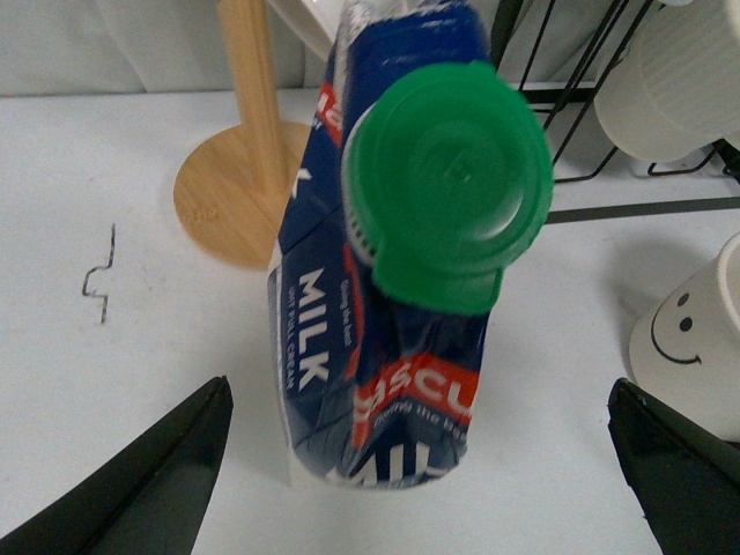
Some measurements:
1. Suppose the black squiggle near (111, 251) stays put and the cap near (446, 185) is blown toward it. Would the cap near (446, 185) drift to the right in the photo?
No.
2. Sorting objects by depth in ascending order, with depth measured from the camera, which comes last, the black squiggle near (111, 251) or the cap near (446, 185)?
The black squiggle.
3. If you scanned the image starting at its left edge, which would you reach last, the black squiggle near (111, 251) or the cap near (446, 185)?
The cap.
